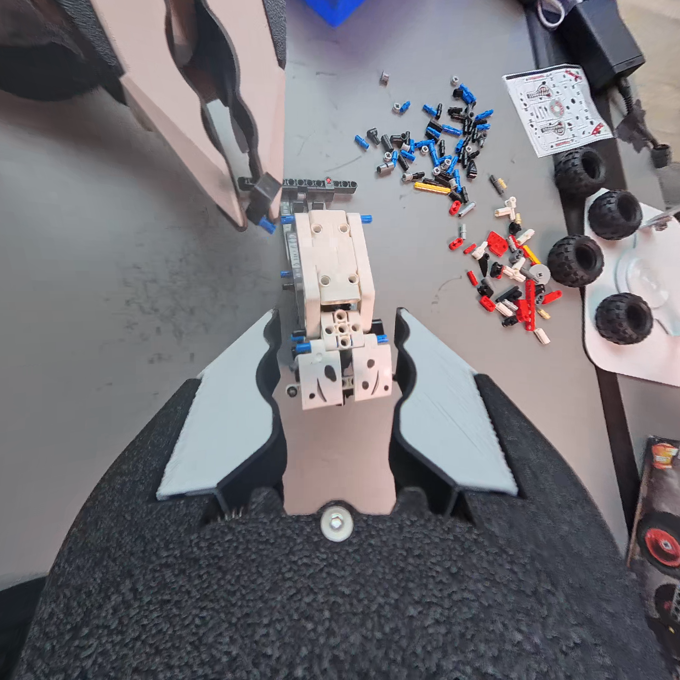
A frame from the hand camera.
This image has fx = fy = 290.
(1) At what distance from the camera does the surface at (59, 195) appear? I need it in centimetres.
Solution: Approximately 21.1 cm.
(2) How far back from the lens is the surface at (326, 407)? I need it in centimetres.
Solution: The surface at (326, 407) sits about 23.7 cm away.
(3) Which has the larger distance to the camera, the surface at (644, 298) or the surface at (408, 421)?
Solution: The surface at (644, 298), I'd say.
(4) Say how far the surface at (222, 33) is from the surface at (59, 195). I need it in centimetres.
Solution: Estimated: 18.5 cm.
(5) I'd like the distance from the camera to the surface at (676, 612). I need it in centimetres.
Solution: It's roughly 23.8 cm from the lens.
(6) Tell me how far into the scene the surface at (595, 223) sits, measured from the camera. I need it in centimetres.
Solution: 32.8 cm from the camera.
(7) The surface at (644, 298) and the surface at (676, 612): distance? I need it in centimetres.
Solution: That's roughly 30.0 cm.
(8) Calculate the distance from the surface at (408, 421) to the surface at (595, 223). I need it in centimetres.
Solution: My estimate is 40.4 cm.
